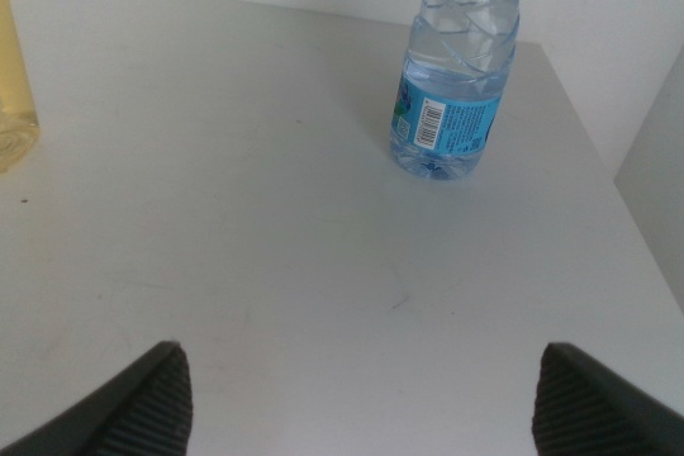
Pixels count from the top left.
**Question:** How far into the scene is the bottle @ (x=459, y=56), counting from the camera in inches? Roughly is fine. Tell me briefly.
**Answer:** 13 inches from the camera.

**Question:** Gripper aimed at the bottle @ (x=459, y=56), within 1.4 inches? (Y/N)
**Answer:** N

